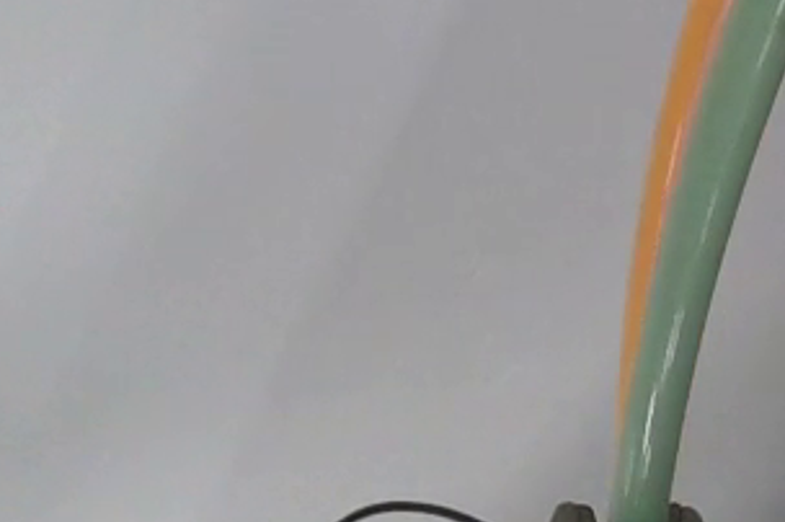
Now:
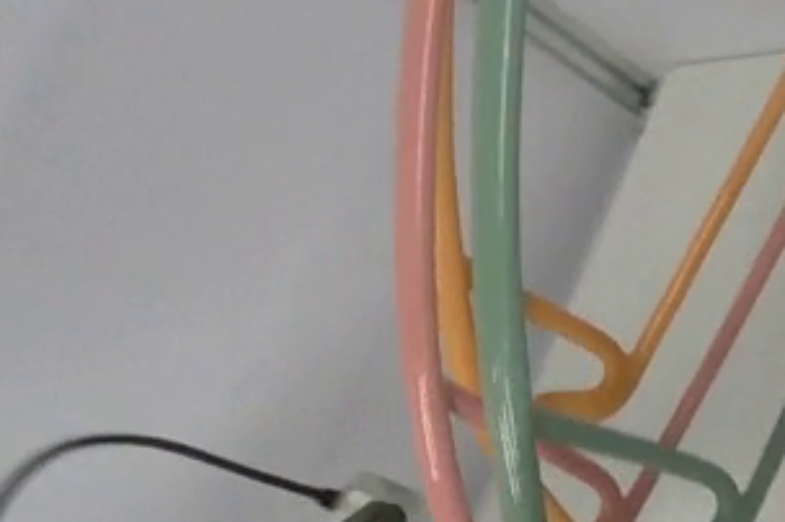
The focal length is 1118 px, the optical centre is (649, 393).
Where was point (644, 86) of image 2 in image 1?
out of view
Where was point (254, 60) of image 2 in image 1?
[598, 97]
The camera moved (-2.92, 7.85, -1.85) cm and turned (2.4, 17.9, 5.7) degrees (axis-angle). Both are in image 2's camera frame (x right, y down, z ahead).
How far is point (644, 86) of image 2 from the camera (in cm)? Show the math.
Match in image 1: out of view, so can't triangulate
Estimated depth: about 105.7 cm
